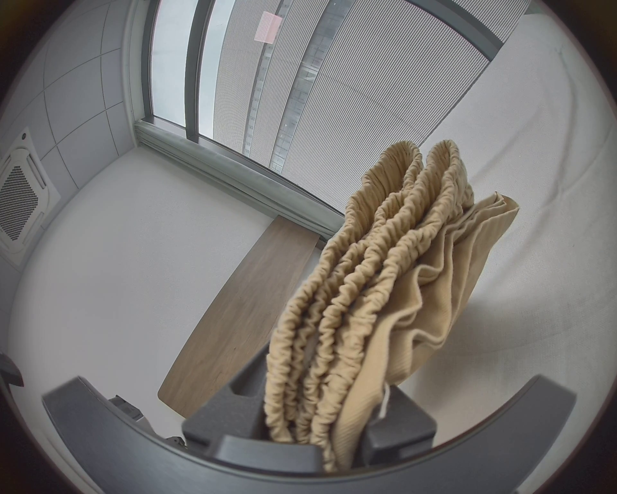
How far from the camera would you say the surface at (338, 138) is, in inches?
33.7 inches
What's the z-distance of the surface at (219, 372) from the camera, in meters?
0.700 meters
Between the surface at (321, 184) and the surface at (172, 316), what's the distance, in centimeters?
129.1 centimeters
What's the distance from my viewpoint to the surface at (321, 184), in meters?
1.140 meters
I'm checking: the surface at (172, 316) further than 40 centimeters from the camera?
Yes
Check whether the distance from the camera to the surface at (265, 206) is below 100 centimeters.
No
